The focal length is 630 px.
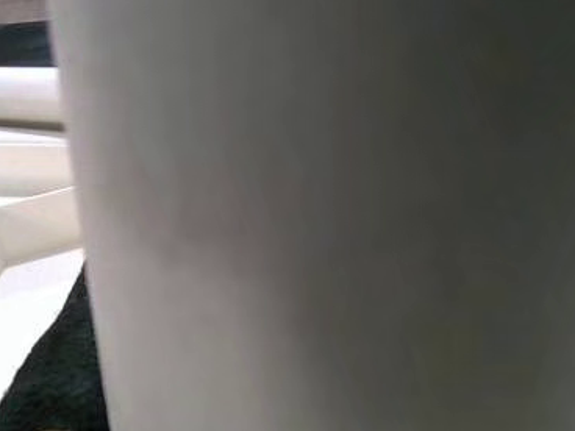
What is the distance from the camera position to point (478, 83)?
4.9cm

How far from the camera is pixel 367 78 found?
0.160 feet

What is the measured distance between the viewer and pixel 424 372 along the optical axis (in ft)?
0.191

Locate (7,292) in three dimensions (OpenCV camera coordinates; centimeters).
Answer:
(-12.8, 3.5, 27.9)

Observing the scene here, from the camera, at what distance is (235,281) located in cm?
5.7

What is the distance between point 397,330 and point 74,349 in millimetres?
39

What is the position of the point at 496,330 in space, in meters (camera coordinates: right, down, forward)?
(0.018, 0.010, 0.057)

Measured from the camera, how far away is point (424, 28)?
0.157 ft

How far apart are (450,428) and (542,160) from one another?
0.088 ft

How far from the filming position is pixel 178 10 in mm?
50

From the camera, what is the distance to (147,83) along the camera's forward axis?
0.174 feet

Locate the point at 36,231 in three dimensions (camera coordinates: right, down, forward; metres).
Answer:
(-0.124, 0.008, 0.303)

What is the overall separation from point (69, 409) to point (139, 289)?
0.018 metres

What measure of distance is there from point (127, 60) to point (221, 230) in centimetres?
1.7

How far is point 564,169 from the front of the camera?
52 mm

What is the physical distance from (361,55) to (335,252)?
0.053 ft

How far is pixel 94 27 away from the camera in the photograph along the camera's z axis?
0.179ft
